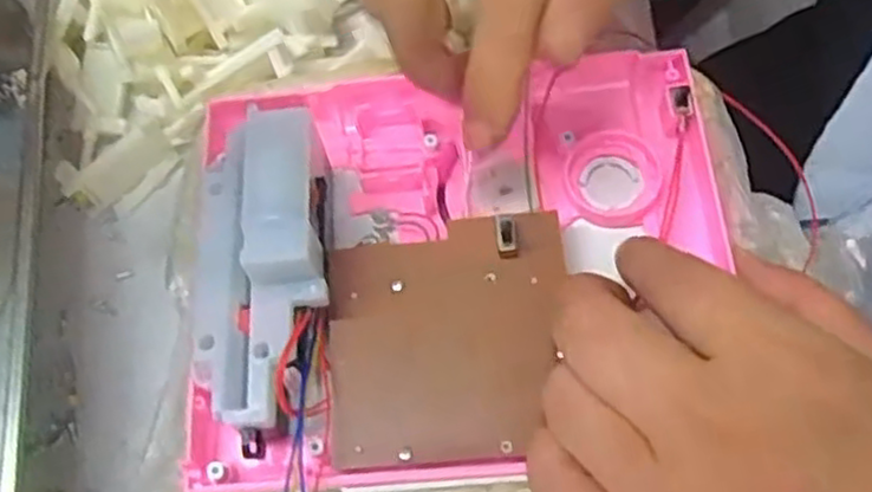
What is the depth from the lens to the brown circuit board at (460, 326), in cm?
24.5
